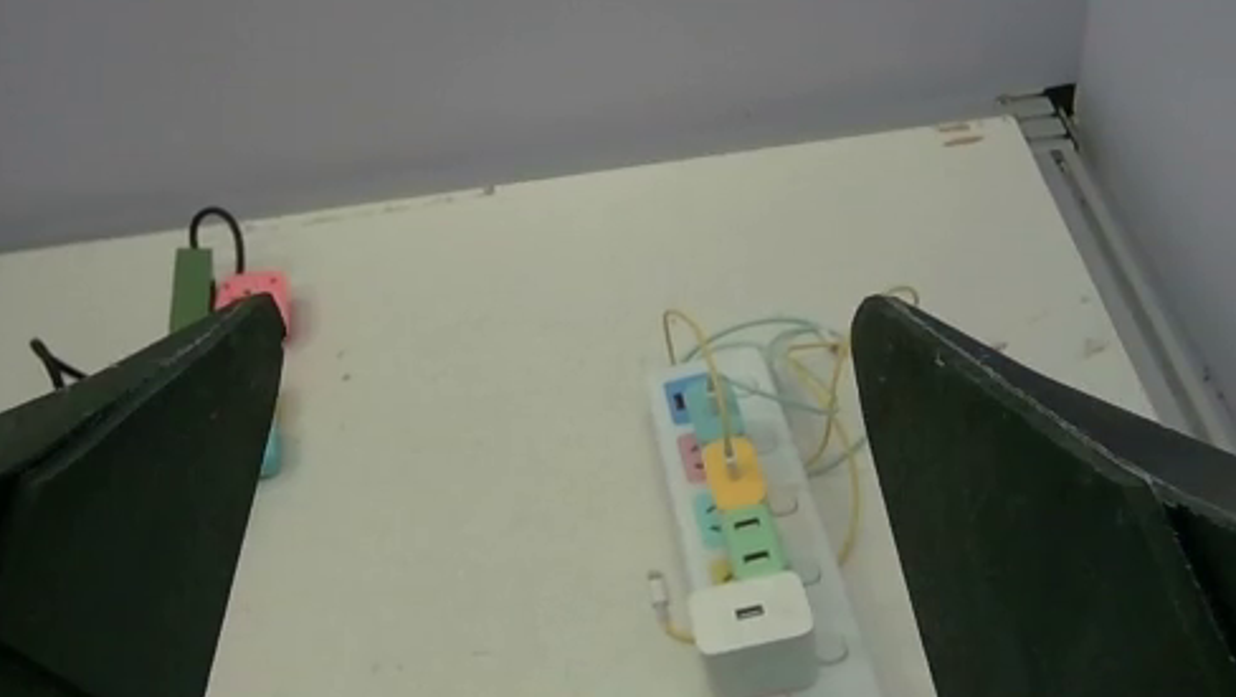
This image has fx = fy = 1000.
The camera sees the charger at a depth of 45 centimetres.
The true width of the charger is 5 centimetres.
